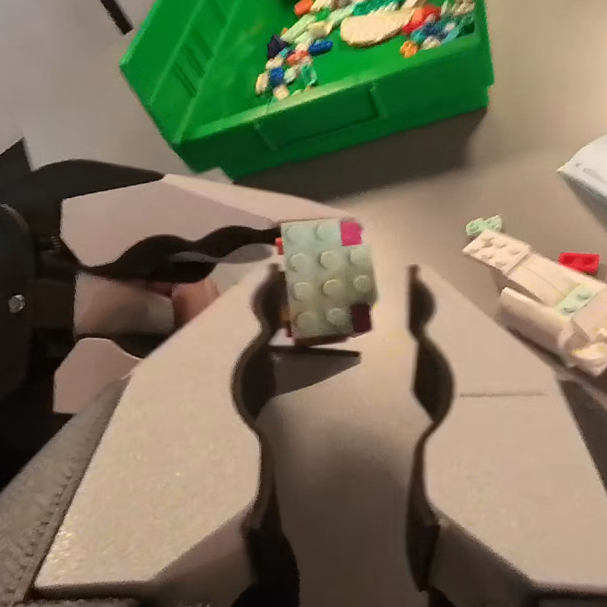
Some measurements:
From where the picture was taken, the white lego assembly at x=560, y=302 is about 206 millimeters away.
From the camera's viewpoint, the closer of the spot at x=249, y=195 and the green bin at x=330, y=120 is the spot at x=249, y=195.
The range from the camera to the spot at x=174, y=434 is 85 millimeters.
The distance from the green bin at x=330, y=120 to the spot at x=174, y=434 is 280 millimeters.
A string stretched from the white lego assembly at x=560, y=302 to the spot at x=593, y=313 would measure 13 millimeters.
The camera is separated from the spot at x=569, y=83 by 304 millimeters.
In this photo, of the spot at x=511, y=591 and the spot at x=576, y=245, the one closer to the camera is the spot at x=511, y=591.
